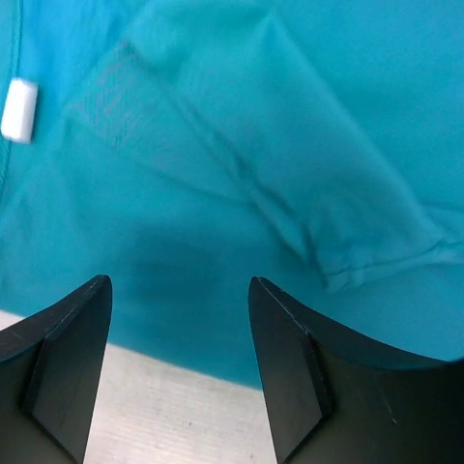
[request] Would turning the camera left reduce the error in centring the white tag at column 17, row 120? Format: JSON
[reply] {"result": "yes"}
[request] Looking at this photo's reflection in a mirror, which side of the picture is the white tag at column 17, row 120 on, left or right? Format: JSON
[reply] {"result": "right"}
